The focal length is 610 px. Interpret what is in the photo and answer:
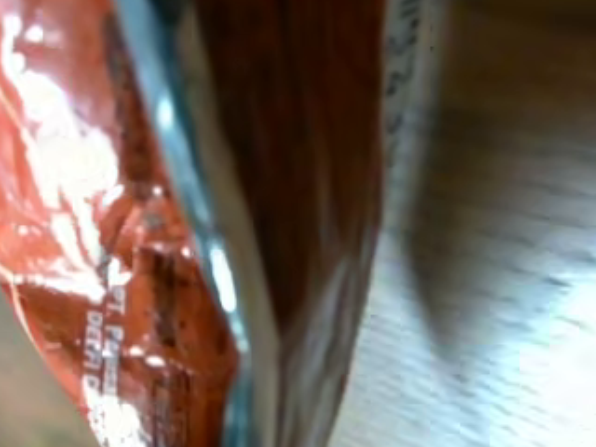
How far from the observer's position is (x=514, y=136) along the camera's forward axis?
0.103 metres

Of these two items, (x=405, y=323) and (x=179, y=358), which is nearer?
(x=179, y=358)

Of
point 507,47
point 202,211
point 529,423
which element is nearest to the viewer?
point 202,211

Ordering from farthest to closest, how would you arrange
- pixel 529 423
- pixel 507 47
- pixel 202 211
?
pixel 529 423 > pixel 507 47 > pixel 202 211

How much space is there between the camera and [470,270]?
4.60 inches

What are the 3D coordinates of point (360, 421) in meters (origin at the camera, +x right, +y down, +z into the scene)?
(0.015, 0.049, 0.152)

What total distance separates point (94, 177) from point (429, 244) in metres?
0.075

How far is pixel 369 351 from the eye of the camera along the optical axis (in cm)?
14.0

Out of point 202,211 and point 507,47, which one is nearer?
point 202,211

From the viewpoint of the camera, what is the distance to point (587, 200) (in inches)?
3.96

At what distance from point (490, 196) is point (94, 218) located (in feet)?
0.234

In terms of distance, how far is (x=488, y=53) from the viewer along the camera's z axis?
0.099 m

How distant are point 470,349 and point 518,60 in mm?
55

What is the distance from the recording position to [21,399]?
30.5cm

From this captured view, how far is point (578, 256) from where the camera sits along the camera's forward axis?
0.345 feet

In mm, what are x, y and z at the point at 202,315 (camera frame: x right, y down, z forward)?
(-10, 9, 59)

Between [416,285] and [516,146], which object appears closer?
[516,146]

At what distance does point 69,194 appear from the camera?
0.201 ft

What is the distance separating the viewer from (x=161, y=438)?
61 mm

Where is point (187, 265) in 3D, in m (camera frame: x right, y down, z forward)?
(-0.011, 0.004, 0.059)
